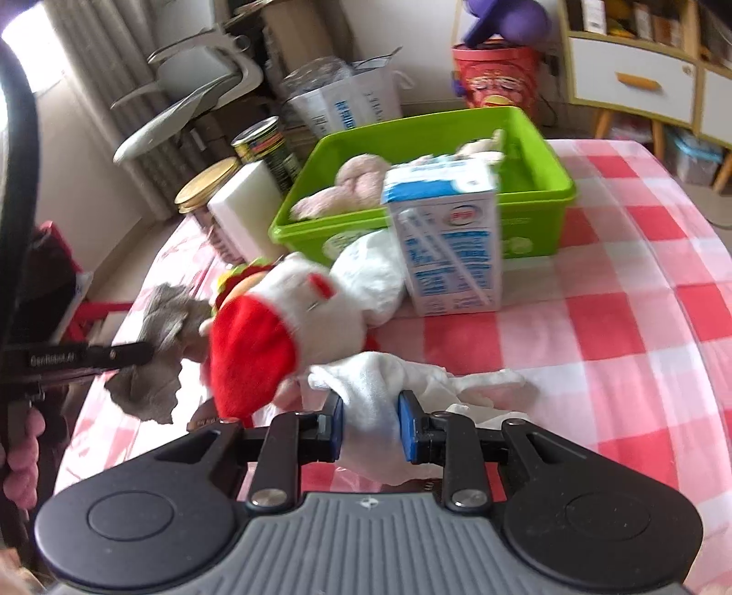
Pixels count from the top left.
distance camera the spot at pixel (611, 153)
Give it in mm.
327 millimetres, roughly.
From where the camera is, is the spot at pixel (245, 78) the more distant one compared to the spot at pixel (565, 320)?
yep
Along the viewing direction, how far away is the spot at pixel (454, 175)? Give it in mm.
Depth: 185 millimetres.
Estimate the distance between the camera and the spot at pixel (219, 47). Give it in mm.
780 millimetres.
Does the spot at pixel (617, 436) lie farther from the camera than the spot at pixel (465, 362)?
nope
If you stretched a string from the spot at pixel (611, 153) straight to the spot at pixel (565, 320), how long would it be? Give it in mm.
About 302 millimetres apart.
